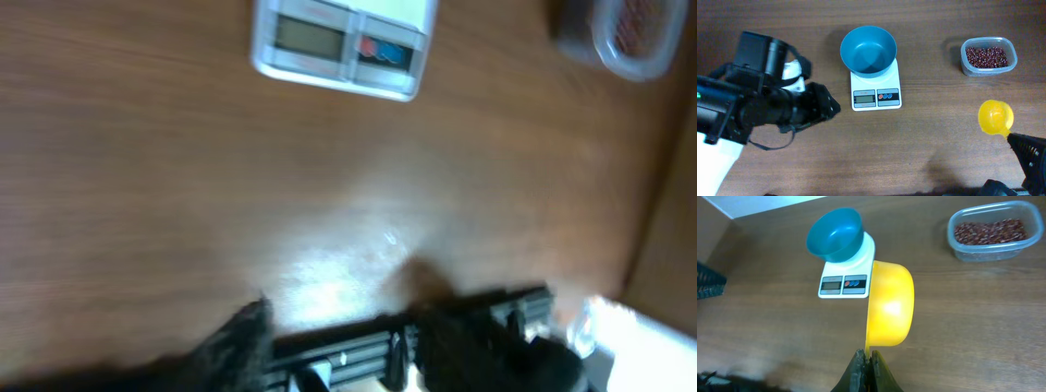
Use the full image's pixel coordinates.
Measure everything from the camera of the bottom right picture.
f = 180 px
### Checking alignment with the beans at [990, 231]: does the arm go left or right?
right

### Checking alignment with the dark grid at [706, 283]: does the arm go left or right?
left

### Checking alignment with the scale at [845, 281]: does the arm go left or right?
left

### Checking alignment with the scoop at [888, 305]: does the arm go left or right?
right

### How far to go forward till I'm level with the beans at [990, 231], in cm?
34.3

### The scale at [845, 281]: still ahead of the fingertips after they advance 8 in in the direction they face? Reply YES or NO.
YES

